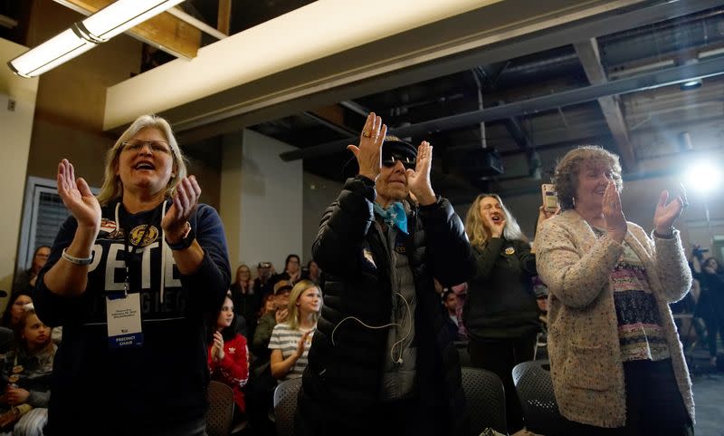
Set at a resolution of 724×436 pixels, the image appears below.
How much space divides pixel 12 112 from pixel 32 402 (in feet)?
9.72

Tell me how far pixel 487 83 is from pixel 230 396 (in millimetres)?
5015

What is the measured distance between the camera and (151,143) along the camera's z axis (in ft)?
3.90

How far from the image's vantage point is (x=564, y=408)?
121cm

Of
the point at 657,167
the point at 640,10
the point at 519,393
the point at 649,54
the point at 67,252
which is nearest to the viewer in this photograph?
the point at 67,252

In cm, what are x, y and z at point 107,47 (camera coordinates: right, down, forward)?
(-301, -201, 495)

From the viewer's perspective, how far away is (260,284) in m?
5.77

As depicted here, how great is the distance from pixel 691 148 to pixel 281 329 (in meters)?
7.77

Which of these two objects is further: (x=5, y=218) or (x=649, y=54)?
(x=649, y=54)

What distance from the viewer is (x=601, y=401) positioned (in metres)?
1.13

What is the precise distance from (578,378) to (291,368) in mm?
1903

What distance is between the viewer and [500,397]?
167 centimetres

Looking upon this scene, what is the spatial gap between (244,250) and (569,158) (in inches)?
204

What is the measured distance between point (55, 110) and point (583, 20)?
16.6ft

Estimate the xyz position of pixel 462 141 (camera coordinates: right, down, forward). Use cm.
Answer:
(189, -144, 793)

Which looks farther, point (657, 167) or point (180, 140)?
point (657, 167)

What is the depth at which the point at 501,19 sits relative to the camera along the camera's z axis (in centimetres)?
274

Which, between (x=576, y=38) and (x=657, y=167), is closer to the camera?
(x=576, y=38)

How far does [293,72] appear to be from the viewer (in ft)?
11.6

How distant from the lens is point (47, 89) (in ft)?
14.6

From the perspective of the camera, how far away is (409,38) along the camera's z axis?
304cm

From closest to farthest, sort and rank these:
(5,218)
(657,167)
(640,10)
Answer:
(640,10) < (5,218) < (657,167)

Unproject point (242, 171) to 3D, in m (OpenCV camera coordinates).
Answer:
(-1.75, -0.68, 6.17)
